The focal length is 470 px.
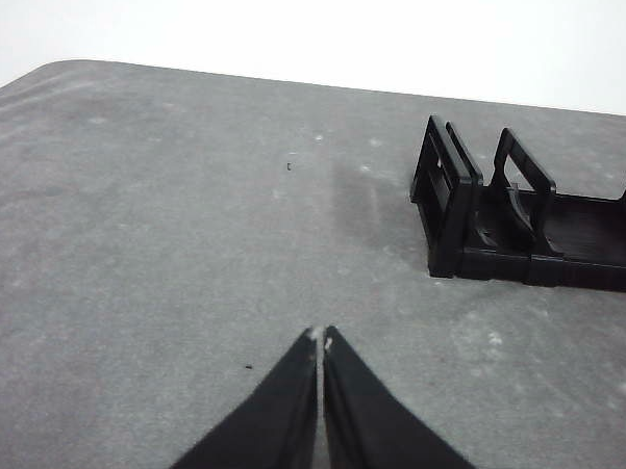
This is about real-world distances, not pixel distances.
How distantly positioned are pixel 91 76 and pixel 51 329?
47.6 centimetres

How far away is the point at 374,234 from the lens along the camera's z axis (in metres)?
0.38

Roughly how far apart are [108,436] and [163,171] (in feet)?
0.87

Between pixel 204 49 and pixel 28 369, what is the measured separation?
0.56 metres

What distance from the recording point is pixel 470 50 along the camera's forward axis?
67.2 centimetres

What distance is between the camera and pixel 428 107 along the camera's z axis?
25.93 inches

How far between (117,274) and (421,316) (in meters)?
0.20

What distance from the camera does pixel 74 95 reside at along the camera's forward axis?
574 mm

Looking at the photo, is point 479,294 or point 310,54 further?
point 310,54

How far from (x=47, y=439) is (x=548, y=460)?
232 mm

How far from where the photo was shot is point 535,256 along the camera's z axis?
33.3 cm

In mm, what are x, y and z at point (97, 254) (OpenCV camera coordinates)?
(-147, 13, 326)

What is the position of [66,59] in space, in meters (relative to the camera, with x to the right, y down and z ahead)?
(-0.361, -0.256, 0.698)

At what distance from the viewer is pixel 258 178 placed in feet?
1.44

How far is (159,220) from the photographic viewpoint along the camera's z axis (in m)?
0.37

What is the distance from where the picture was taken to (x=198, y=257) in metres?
0.33

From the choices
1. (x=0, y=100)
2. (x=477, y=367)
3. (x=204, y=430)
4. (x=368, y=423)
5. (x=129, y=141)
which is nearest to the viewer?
(x=368, y=423)

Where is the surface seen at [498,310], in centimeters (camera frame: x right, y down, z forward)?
(12.3, 5.0, 31.3)

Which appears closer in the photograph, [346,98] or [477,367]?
[477,367]

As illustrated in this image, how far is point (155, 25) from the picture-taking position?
67.1 cm

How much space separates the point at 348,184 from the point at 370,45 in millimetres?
324

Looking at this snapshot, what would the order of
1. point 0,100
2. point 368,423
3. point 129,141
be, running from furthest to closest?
point 0,100, point 129,141, point 368,423

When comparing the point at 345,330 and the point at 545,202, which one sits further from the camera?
the point at 545,202
